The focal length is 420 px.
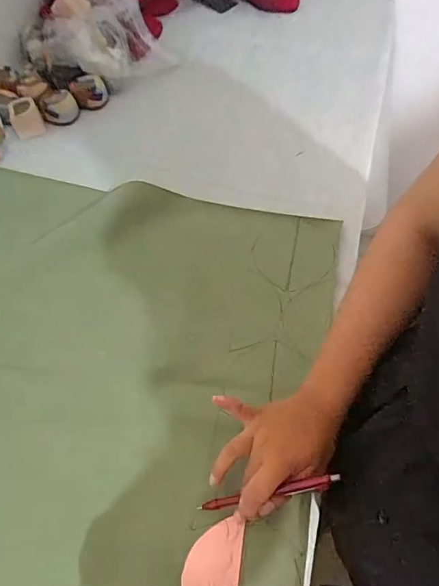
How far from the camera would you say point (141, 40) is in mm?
829

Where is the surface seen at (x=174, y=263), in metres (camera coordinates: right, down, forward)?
(-0.060, -0.039, 0.558)

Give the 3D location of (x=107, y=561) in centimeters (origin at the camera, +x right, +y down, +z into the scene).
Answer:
(-10.8, 25.8, 39.5)

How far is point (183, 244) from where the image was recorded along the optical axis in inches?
22.38

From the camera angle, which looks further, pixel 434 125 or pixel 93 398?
pixel 434 125

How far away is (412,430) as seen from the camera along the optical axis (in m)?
0.317

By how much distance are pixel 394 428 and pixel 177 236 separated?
360mm

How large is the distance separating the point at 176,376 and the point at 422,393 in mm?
267

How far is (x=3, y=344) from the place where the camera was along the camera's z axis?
516 mm

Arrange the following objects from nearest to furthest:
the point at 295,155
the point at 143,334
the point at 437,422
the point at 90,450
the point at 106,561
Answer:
the point at 437,422, the point at 106,561, the point at 90,450, the point at 143,334, the point at 295,155

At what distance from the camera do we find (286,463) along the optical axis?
1.237 ft

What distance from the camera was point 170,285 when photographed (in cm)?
54.4

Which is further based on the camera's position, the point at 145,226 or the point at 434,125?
the point at 434,125

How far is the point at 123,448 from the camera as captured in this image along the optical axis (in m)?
0.442

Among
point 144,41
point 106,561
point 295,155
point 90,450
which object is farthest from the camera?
point 144,41

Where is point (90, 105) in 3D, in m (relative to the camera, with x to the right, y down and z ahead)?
(-0.231, -0.334, 0.756)

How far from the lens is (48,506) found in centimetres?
43.0

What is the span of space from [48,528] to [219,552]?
177mm

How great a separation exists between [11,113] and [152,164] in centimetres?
26.2

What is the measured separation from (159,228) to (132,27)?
46.9 centimetres

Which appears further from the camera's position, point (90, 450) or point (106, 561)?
point (90, 450)

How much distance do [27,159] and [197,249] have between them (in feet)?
1.134

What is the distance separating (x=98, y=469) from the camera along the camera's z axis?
437mm
